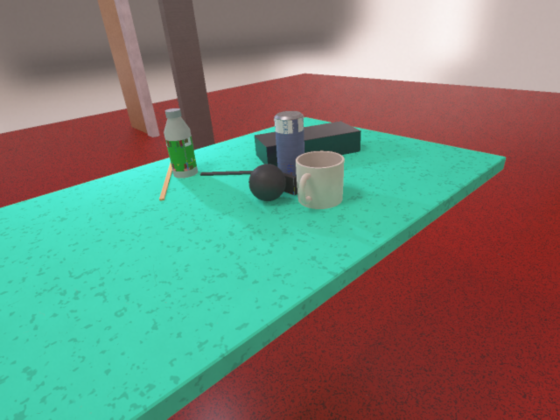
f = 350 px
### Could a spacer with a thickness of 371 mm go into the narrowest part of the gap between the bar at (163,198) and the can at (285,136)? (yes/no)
no

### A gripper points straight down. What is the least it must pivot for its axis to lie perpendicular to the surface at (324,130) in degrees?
0°

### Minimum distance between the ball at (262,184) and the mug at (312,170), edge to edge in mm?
20 mm

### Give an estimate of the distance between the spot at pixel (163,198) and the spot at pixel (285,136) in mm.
257 mm

